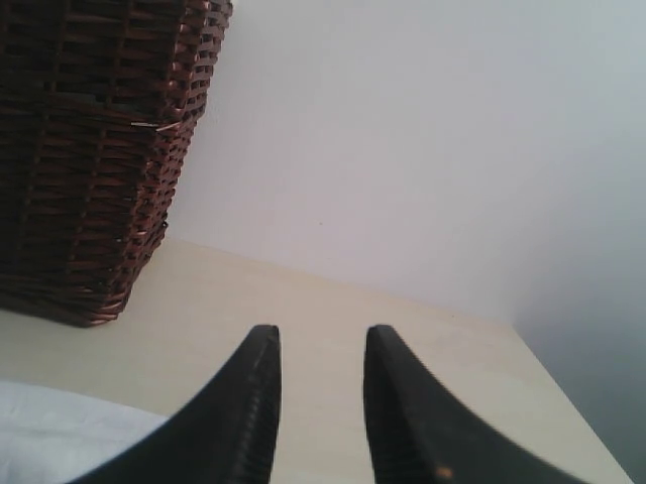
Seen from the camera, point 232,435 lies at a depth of 2.8 in.
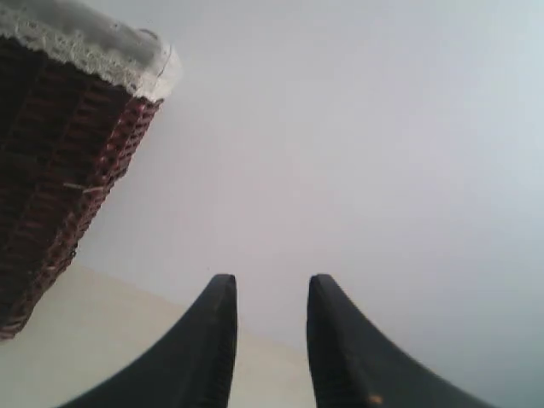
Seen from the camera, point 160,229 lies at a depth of 26.7 in.
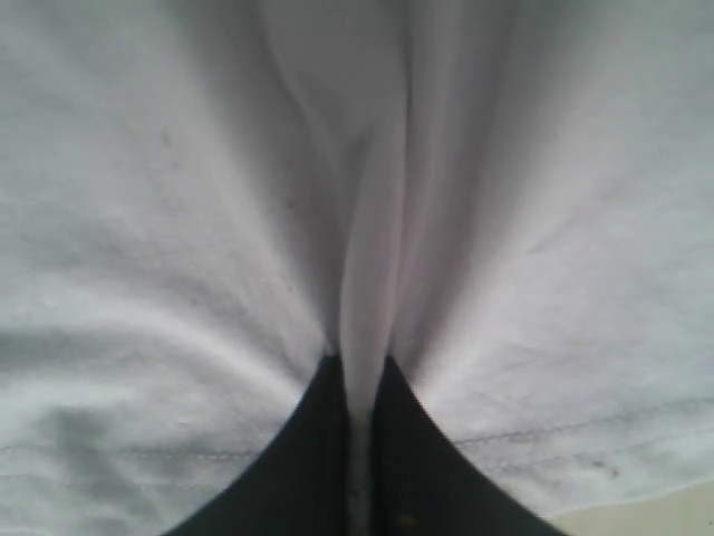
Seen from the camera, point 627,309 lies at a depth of 4.9 in.
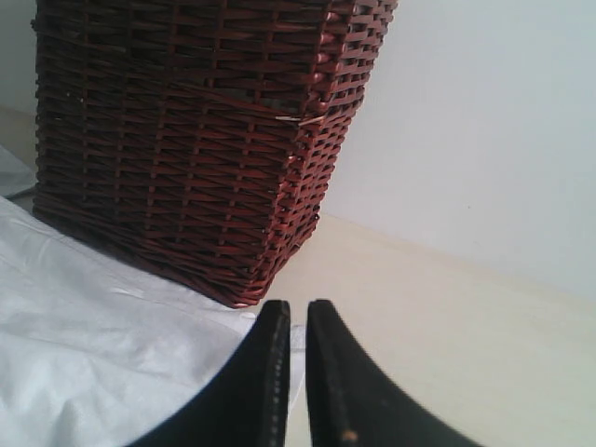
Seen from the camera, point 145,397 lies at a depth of 13.0 in.
